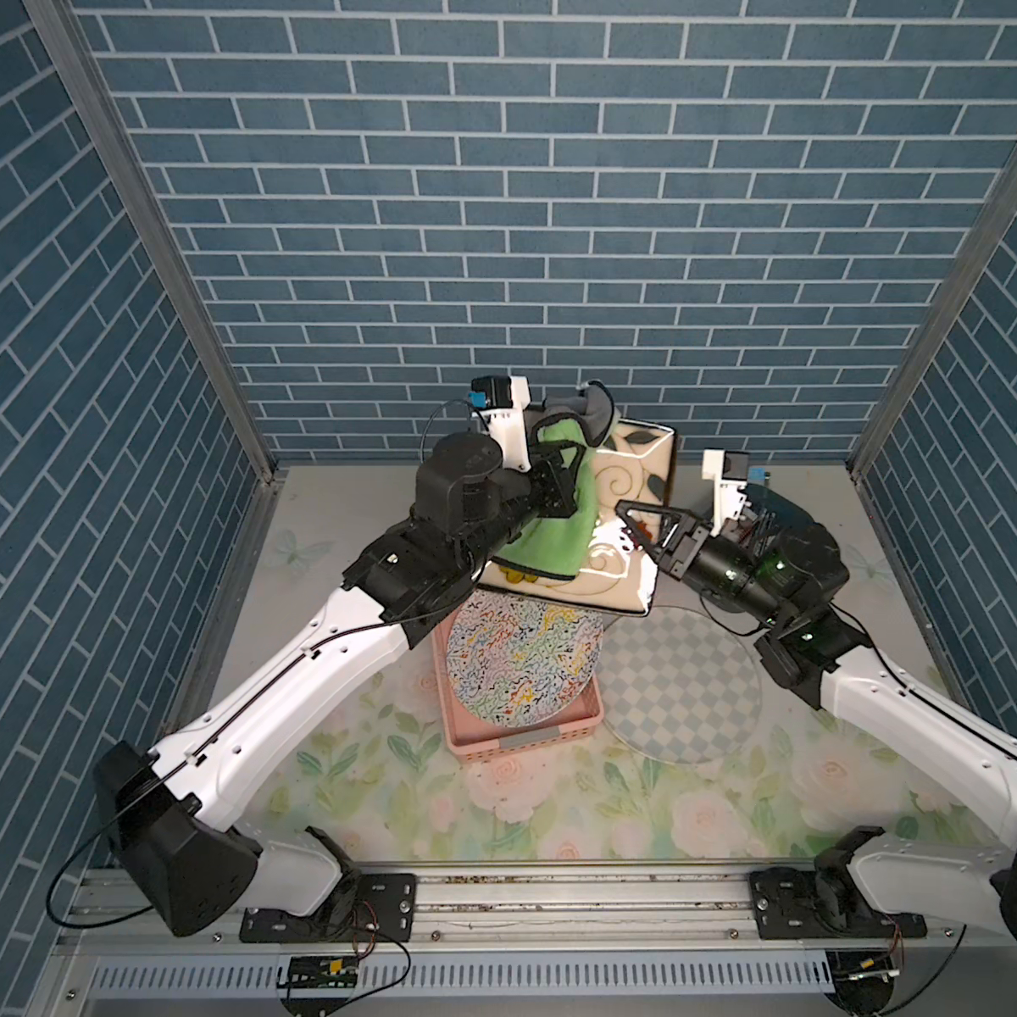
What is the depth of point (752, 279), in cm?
96.9
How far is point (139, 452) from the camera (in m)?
0.881
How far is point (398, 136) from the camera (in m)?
0.816
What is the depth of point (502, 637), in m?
0.951
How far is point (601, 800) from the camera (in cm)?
83.4
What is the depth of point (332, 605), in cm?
48.3
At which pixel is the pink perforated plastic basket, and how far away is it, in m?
(465, 736), 0.883 m
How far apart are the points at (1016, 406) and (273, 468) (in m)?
1.263
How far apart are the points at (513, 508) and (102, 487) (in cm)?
58.7
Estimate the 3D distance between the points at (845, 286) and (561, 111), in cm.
51.4
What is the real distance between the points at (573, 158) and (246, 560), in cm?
84.0
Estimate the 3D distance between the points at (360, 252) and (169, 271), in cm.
28.4
